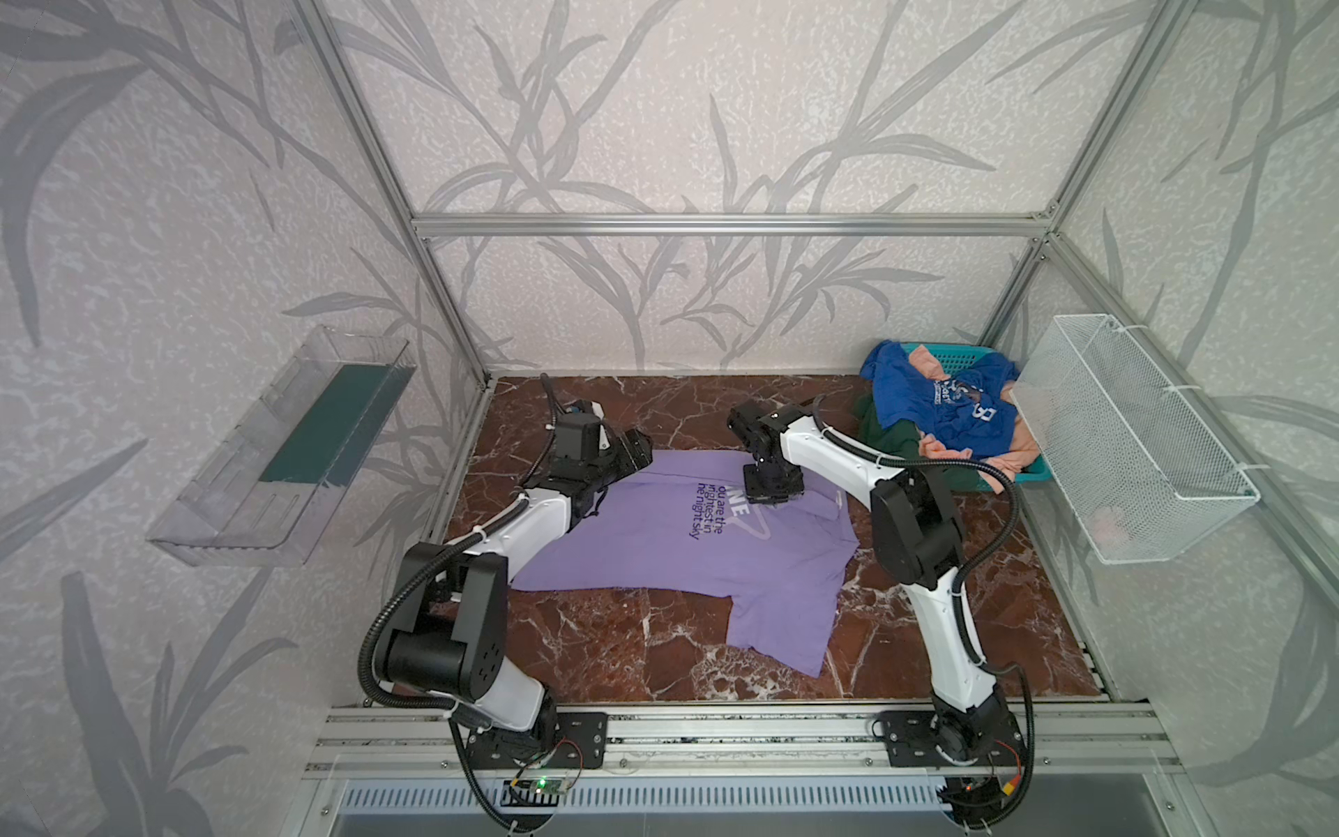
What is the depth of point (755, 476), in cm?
91.5
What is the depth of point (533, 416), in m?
1.17
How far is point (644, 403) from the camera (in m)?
1.19
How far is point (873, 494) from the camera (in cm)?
57.8
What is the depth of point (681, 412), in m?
1.18
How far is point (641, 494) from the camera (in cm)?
102.8
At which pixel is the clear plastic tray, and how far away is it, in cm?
(345, 386), 78.3 cm
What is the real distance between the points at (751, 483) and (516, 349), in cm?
68.3
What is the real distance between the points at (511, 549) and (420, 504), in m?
0.64
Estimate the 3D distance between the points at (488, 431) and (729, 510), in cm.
56.5
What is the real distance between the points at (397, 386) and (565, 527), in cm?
34.5
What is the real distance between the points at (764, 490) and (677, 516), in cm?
19.5
